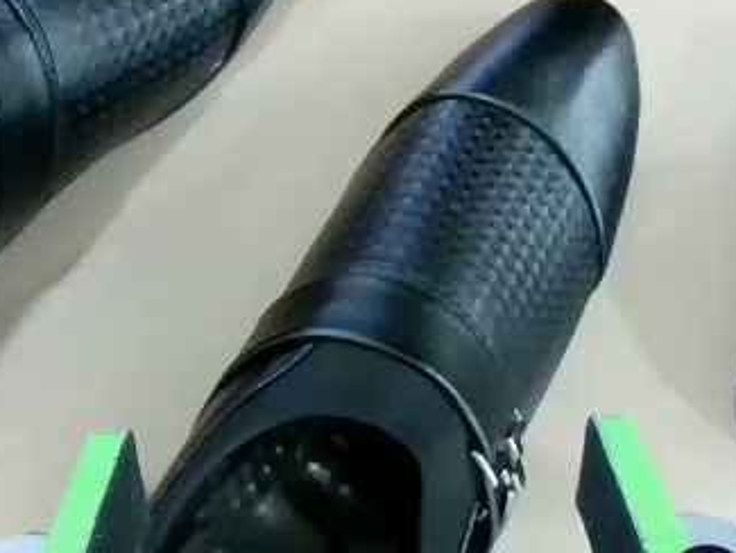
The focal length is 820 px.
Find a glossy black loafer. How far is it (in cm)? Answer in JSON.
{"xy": [345, 474], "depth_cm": 17.6}
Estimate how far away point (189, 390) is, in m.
0.252
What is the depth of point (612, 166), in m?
0.248
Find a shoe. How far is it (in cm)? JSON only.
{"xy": [23, 14], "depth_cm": 18.8}
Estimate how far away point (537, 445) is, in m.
0.266
